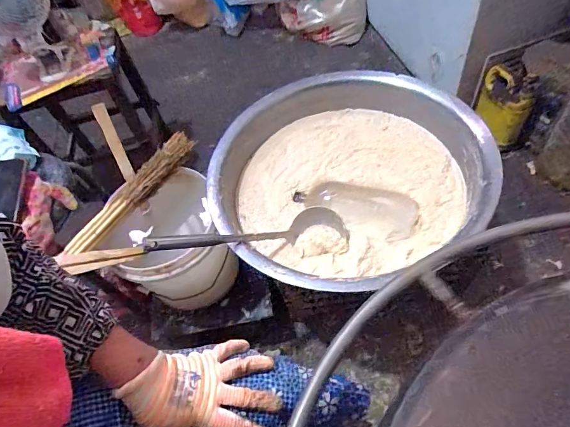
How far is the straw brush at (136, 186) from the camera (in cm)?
76.5
